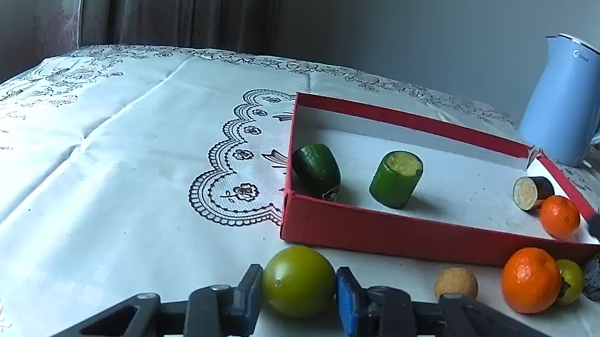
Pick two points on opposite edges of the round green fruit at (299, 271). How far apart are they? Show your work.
Real size ≈ 3.2 cm
Edge pixels: (299, 245), (299, 318)
Apparent size = 318 - 245 = 73 px
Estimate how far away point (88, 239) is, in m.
0.167
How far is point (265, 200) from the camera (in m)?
0.235
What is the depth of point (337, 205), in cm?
18.1
